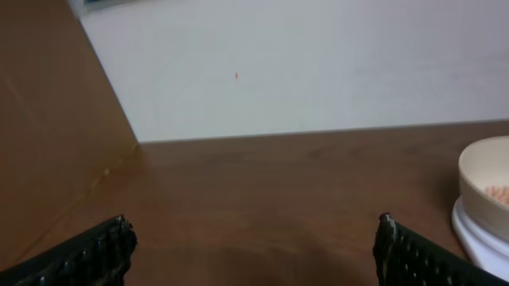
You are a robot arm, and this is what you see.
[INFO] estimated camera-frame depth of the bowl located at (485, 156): 36 cm
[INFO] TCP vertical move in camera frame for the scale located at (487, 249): Down
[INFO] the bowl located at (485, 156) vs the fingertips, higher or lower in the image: Higher
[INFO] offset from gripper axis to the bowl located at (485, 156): Right: 32 cm / down: 10 cm
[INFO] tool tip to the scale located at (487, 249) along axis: 15 cm
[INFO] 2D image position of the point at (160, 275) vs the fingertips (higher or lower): Lower
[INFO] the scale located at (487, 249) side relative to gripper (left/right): Right
